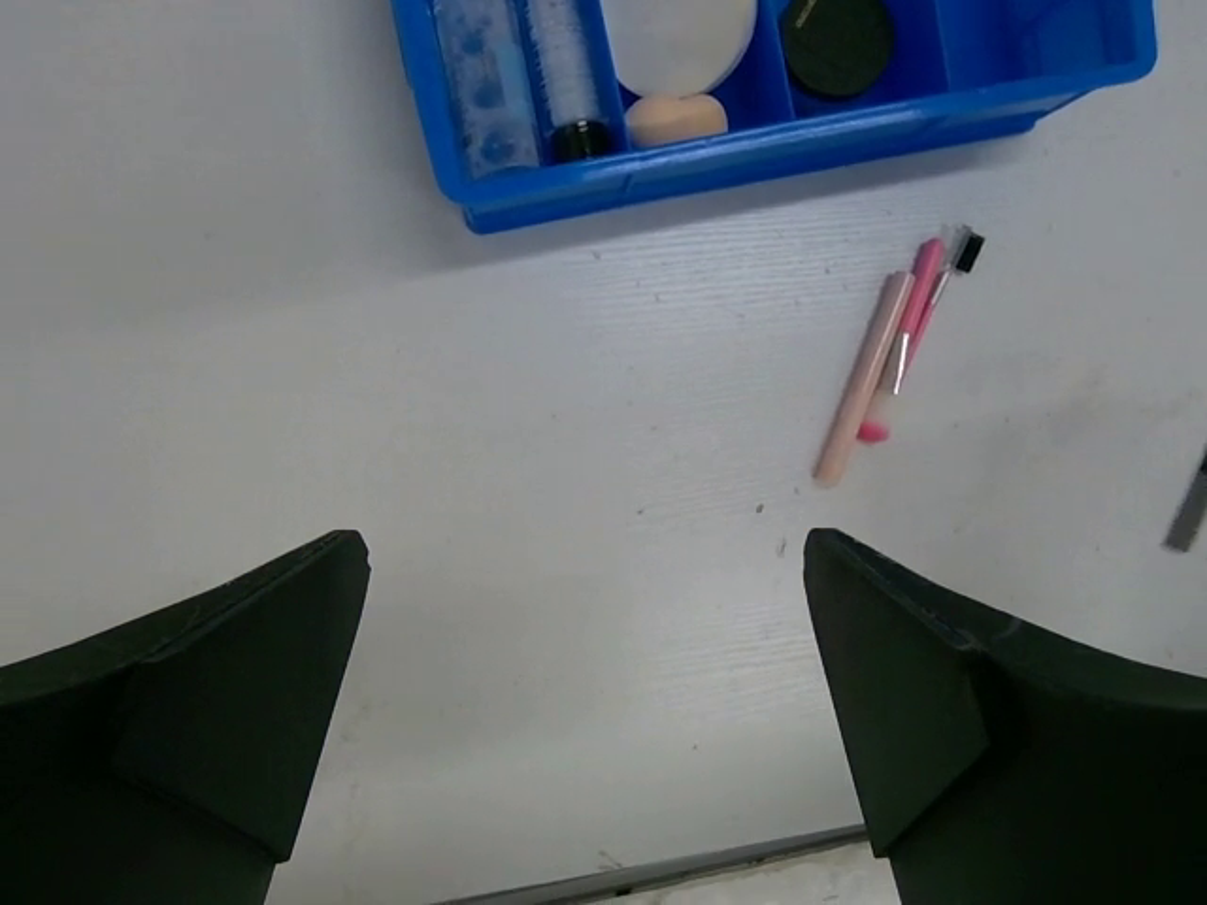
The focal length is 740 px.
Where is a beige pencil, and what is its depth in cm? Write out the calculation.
Position in the image: (881, 330)
Edges: (825, 484), (904, 273)
Size in the image = √((904 - 825)² + (484 - 273)²) = 225 px
Physical size ≈ 13.0 cm
Distance from the camera = focal length · physical size / size in the image = 740 · 13.0 / 225 = 42.8 cm
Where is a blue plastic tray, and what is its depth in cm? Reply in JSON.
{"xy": [983, 66], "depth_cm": 41.9}
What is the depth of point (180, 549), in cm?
40.6
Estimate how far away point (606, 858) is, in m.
0.44
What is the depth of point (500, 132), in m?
0.36
